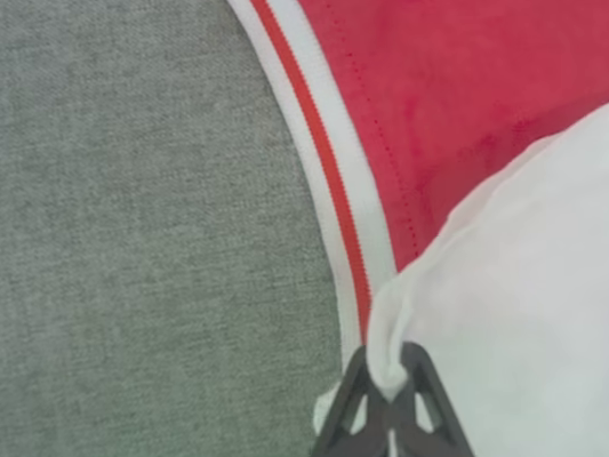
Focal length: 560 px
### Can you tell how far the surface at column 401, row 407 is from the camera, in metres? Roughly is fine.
0.08 metres

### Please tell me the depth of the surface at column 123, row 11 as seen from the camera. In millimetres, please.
150 millimetres

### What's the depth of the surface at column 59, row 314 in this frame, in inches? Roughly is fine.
5 inches

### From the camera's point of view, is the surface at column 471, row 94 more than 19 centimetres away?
no

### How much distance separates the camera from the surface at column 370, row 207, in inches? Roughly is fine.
5 inches

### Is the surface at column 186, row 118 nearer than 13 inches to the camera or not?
yes

